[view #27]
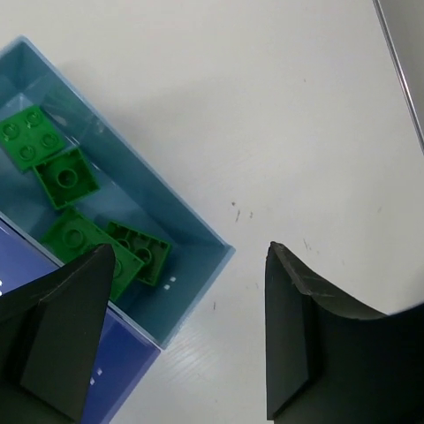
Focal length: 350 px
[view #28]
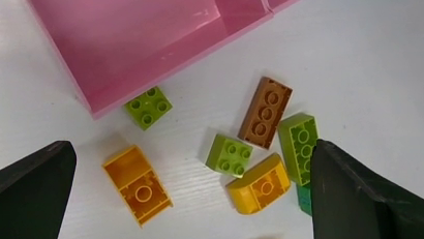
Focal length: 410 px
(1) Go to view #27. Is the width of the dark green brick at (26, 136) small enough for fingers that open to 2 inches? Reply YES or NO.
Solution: YES.
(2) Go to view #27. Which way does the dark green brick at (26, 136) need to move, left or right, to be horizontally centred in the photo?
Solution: right
